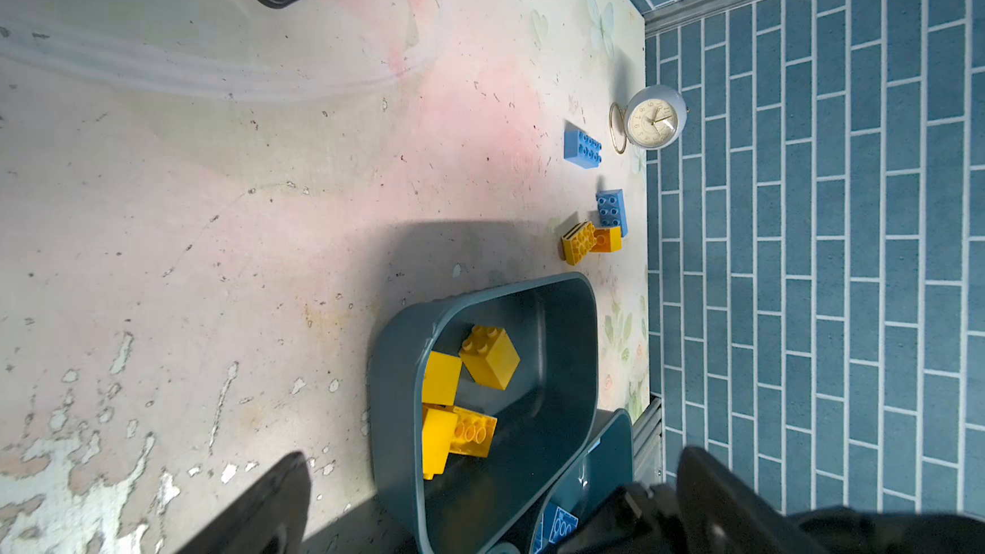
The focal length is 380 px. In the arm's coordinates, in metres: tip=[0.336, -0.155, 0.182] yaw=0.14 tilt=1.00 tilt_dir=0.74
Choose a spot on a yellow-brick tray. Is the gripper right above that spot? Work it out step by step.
Yellow-brick tray: pixel (381, 380)
Spot straight below the gripper: (231, 357)
Offset right in the image ≈ 0.077 m
Offset up in the image ≈ -0.025 m
Image right, in the arm's axes = (cos(yaw), sin(yaw)) = (cos(0.14), sin(0.14)) = (0.990, 0.140)
Image up, in the arm's axes = (-sin(yaw), cos(yaw)) = (-0.140, 0.990)
Move = offset right * image right + offset up * image up = 0.077 * (0.990, 0.140) + (-0.025) * (-0.140, 0.990) = (0.080, -0.014) m
Goal = tip + move = (0.336, -0.155) + (0.080, -0.014) = (0.416, -0.169) m
Distance to move = sqrt(0.080^2 + (-0.014)^2) = 0.081 m
Lined up (within 0.02 m)? 0.081 >= 0.02, so no
